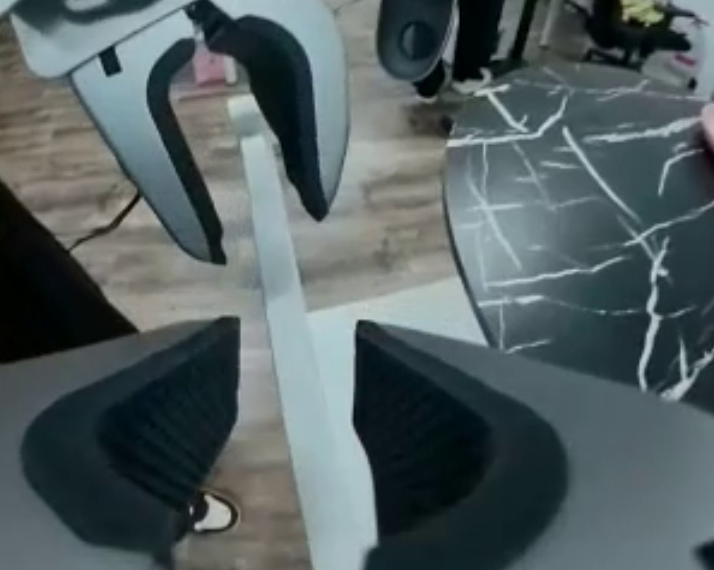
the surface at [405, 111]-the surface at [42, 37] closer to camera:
The surface at [42, 37].
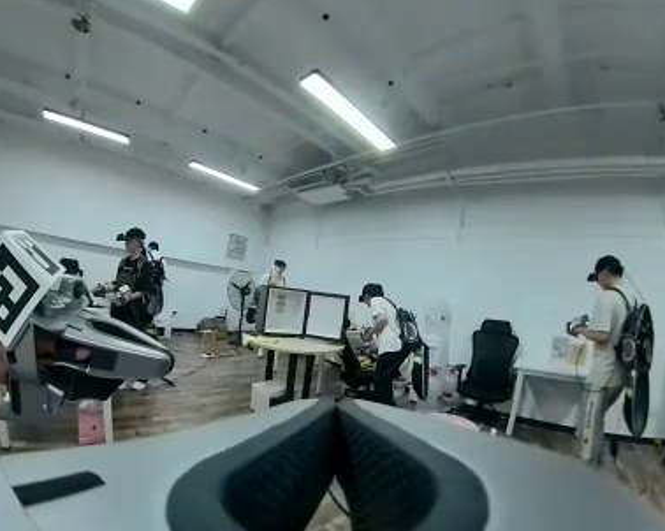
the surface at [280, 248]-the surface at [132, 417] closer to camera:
The surface at [132, 417].
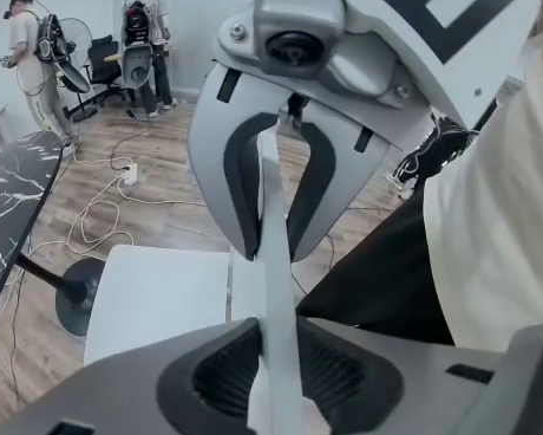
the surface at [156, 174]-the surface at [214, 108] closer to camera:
The surface at [214, 108].
